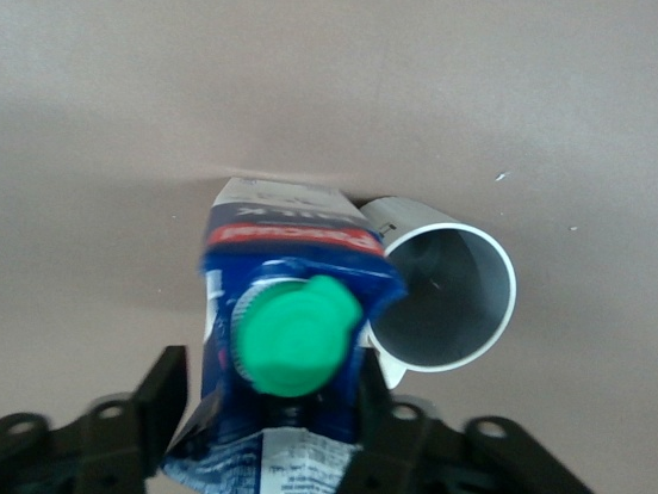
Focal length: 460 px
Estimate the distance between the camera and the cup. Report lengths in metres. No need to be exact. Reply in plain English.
Estimated at 0.26 metres.
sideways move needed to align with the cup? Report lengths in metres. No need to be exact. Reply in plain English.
Best guess: 0.10 metres right.
